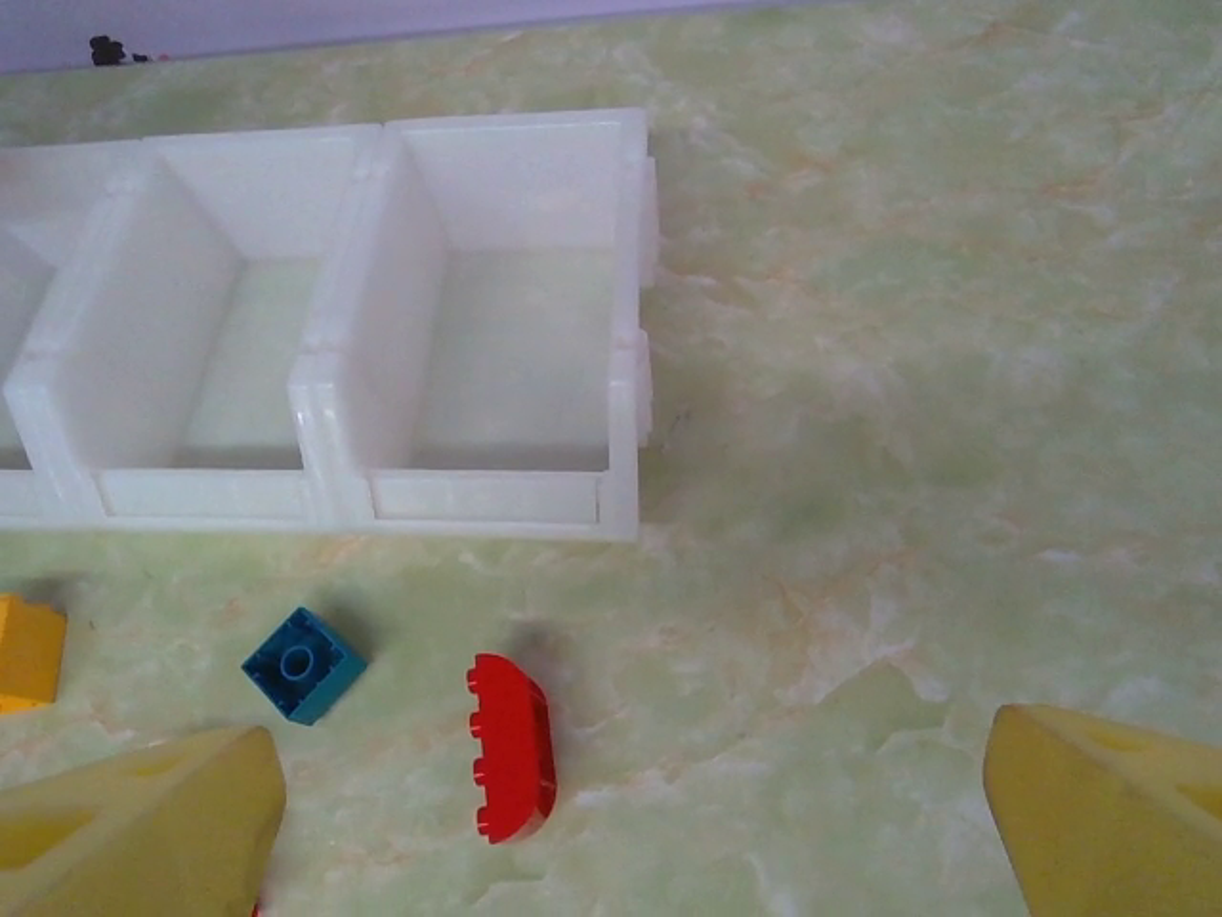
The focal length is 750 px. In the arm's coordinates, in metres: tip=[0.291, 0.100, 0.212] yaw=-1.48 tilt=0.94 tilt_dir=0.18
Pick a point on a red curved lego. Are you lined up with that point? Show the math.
Red curved lego: pixel (512, 744)
Spot straight below the gripper: (697, 822)
Offset right in the image ≈ -0.061 m
Offset up in the image ≈ 0.024 m
Image right, in the arm's axes = (cos(yaw), sin(yaw)) = (cos(-1.48), sin(-1.48)) = (0.091, -0.996)
Image up, in the arm's axes = (-sin(yaw), cos(yaw)) = (0.996, 0.091)
Move = offset right · image right + offset up · image up = -0.061 · (0.091, -0.996) + 0.024 · (0.996, 0.091) = (0.018, 0.063) m
Goal = tip + move = (0.291, 0.100) + (0.018, 0.063) = (0.309, 0.163) m
Distance to move = √(0.018² + 0.063²) = 0.066 m
Lined up (within 0.02 m)? 0.066 ≥ 0.02, so no
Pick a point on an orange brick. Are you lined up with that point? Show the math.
Orange brick: pixel (21, 650)
Spot straight below the gripper: (697, 822)
Offset right in the image ≈ -0.274 m
Offset up in the image ≈ 0.066 m
Image right, in the arm's axes = (cos(yaw), sin(yaw)) = (cos(-1.48), sin(-1.48)) = (0.091, -0.996)
Image up, in the arm's axes = (-sin(yaw), cos(yaw)) = (0.996, 0.091)
Move = offset right · image right + offset up · image up = -0.274 · (0.091, -0.996) + 0.066 · (0.996, 0.091) = (0.041, 0.279) m
Goal = tip + move = (0.291, 0.100) + (0.041, 0.279) = (0.332, 0.379) m
Distance to move = √(0.041² + 0.279²) = 0.282 m
Lined up (within 0.02 m)? 0.282 ≥ 0.02, so no
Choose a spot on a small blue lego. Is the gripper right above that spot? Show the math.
Small blue lego: pixel (304, 663)
Spot straight below the gripper: (697, 822)
Offset right in the image ≈ -0.154 m
Offset up in the image ≈ 0.059 m
Image right, in the arm's axes = (cos(yaw), sin(yaw)) = (cos(-1.48), sin(-1.48)) = (0.091, -0.996)
Image up, in the arm's axes = (-sin(yaw), cos(yaw)) = (0.996, 0.091)
Move = offset right · image right + offset up · image up = -0.154 · (0.091, -0.996) + 0.059 · (0.996, 0.091) = (0.045, 0.159) m
Goal = tip + move = (0.291, 0.100) + (0.045, 0.159) = (0.336, 0.259) m
Distance to move = √(0.045² + 0.159²) = 0.165 m
Lined up (within 0.02 m)? 0.165 ≥ 0.02, so no
